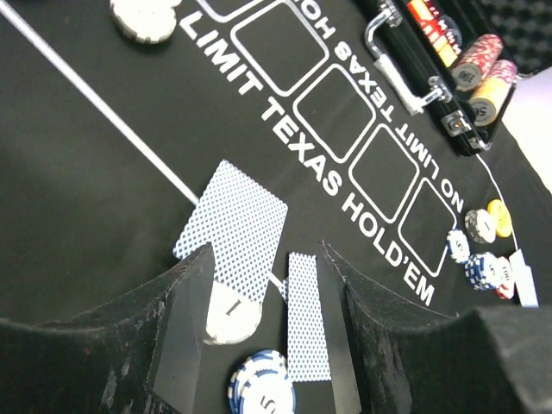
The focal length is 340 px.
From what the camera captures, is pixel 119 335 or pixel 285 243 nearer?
pixel 119 335

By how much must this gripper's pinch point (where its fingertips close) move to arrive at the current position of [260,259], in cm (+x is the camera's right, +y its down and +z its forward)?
(-0.5, 1.4, 7.5)

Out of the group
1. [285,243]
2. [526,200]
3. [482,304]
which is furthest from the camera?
[526,200]

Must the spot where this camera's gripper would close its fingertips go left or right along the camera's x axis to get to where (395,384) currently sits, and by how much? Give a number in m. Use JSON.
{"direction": "right", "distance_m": 0.027}

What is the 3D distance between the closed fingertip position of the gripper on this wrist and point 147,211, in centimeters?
9.7

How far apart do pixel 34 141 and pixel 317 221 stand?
0.198 meters

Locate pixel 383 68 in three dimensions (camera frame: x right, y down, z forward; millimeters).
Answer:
(118, -157, 377)

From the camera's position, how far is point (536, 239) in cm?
50.0

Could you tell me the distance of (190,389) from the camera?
11.2 centimetres

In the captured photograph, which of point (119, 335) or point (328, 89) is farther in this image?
point (328, 89)

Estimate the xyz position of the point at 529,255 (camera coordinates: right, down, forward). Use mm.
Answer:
(354, 66, 472)

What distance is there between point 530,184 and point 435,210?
11.02 inches

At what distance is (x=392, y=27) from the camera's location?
376 mm

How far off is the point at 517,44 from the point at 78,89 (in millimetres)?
580

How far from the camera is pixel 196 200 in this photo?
0.748 feet

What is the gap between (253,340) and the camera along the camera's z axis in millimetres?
225

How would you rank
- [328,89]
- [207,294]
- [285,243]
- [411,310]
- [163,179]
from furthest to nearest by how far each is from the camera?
[328,89], [285,243], [163,179], [207,294], [411,310]

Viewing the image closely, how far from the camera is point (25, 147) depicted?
0.182m

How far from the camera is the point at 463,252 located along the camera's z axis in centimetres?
37.9

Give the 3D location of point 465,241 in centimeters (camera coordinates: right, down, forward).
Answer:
(21.5, 3.7, 38.6)

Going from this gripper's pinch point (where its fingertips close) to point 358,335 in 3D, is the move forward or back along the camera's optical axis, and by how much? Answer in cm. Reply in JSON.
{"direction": "back", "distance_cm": 7.0}

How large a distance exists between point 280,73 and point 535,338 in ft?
0.976

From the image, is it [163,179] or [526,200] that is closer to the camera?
[163,179]

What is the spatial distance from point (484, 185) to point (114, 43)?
45.4 centimetres

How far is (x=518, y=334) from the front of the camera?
0.107 ft

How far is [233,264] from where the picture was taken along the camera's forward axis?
20.8 cm

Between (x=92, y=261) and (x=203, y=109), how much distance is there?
12.9 centimetres
